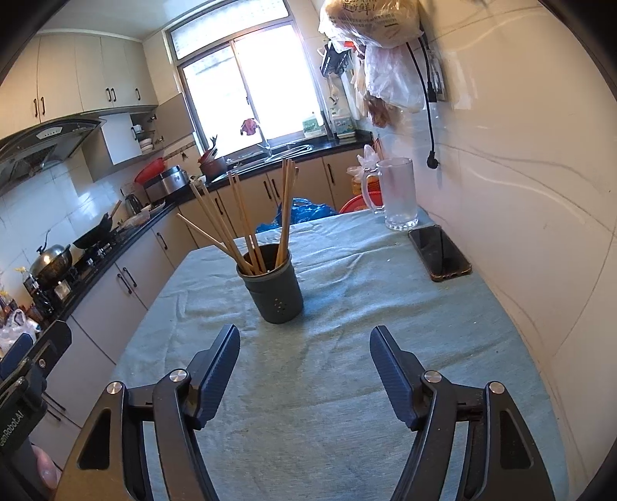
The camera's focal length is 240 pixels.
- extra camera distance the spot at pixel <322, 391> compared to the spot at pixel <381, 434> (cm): 6.4
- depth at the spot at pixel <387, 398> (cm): 22.2
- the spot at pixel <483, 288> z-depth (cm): 29.6
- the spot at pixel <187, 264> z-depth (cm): 64.7
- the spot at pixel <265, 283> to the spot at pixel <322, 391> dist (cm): 15.9
